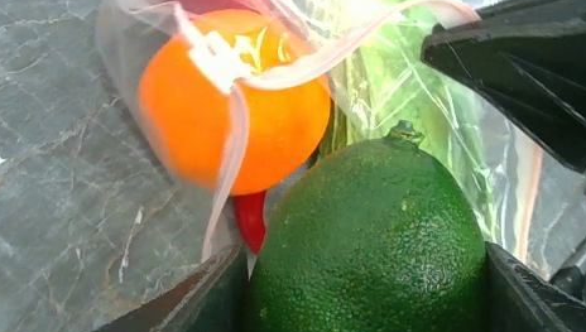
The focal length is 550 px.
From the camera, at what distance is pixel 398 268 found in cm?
11.2

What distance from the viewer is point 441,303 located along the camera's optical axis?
0.112m

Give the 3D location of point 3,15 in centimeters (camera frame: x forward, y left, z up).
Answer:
(24.9, 12.0, 6.3)

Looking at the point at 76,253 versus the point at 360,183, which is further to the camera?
the point at 76,253

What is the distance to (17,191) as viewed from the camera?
0.756 feet

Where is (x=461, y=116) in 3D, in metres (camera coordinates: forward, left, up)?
(0.241, -0.076, 0.022)

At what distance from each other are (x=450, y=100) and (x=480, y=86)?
0.030 m

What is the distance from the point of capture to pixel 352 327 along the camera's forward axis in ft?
0.361

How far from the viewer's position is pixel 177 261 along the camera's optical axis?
9.86 inches

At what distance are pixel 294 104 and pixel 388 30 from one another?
0.050m

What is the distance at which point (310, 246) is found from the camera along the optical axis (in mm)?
119

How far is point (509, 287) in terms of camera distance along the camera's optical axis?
10.6cm

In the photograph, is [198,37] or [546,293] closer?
[546,293]

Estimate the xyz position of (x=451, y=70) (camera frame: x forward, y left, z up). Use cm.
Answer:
(21.3, -6.3, 3.8)

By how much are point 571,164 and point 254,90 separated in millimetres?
120

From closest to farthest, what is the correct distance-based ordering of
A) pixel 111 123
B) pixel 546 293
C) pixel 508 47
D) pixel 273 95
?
1. pixel 546 293
2. pixel 508 47
3. pixel 273 95
4. pixel 111 123

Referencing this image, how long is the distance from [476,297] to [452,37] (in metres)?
0.115

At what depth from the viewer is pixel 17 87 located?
0.243 m

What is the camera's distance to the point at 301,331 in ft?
0.372

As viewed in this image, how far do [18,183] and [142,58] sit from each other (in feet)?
0.253

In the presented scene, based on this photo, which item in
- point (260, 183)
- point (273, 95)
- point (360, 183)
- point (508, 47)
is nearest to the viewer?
point (360, 183)

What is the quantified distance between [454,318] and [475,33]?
116 millimetres

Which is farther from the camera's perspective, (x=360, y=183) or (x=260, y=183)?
(x=260, y=183)
